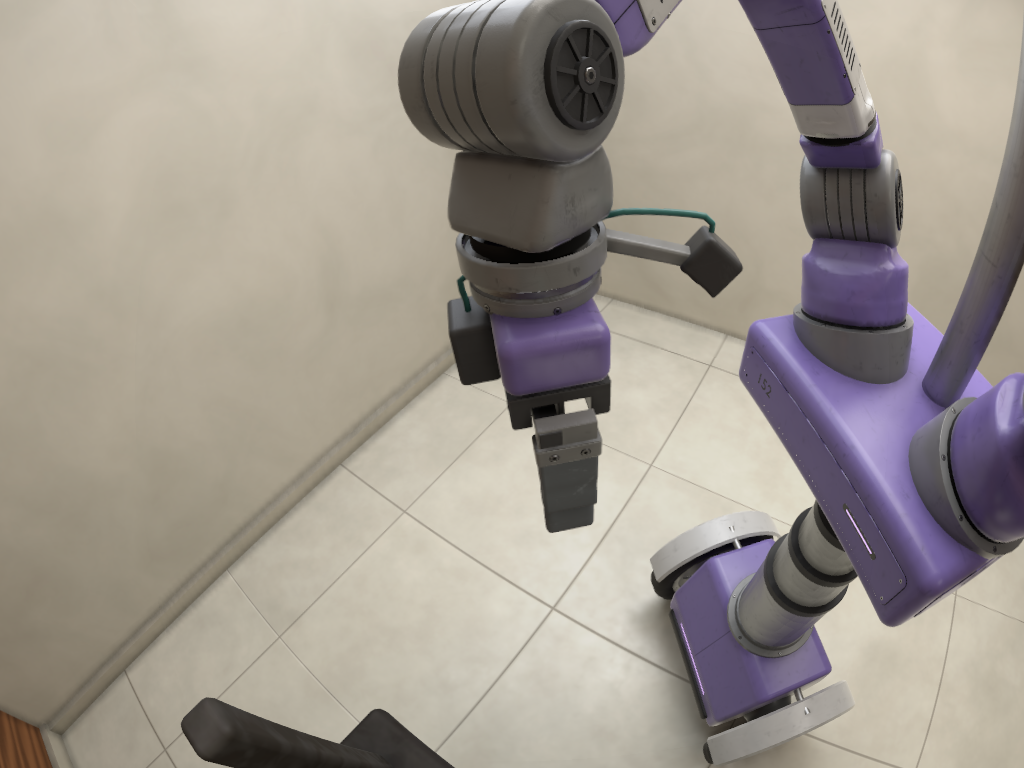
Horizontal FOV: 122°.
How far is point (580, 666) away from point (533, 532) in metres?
0.453

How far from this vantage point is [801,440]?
0.446 metres

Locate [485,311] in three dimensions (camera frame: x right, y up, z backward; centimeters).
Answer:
(-1.3, 3.6, -23.4)

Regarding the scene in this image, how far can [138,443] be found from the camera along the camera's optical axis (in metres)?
1.072

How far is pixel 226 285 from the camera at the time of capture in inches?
46.29

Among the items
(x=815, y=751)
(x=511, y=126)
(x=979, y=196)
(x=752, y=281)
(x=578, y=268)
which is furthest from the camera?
(x=752, y=281)

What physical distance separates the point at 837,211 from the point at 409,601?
1.384 metres

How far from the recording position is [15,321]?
692mm

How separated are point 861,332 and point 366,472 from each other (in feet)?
5.310

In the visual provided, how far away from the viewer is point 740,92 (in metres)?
1.350

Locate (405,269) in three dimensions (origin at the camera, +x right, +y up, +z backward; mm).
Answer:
(-396, 426, -1722)

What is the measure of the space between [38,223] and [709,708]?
186.7 centimetres

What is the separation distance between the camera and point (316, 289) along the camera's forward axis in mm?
1439

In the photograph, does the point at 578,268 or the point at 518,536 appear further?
the point at 518,536

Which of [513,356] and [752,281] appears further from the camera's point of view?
[752,281]

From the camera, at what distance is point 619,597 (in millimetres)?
1243

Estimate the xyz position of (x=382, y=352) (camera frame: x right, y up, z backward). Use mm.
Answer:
(-491, 119, -1775)

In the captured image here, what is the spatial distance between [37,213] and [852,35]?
230.9 cm

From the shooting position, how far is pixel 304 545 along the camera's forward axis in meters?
1.478

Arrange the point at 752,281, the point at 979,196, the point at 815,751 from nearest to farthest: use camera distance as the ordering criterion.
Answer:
the point at 815,751 → the point at 979,196 → the point at 752,281

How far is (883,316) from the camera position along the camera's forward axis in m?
0.398

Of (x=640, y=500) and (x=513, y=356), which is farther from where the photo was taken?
(x=640, y=500)

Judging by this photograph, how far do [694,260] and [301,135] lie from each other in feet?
4.513
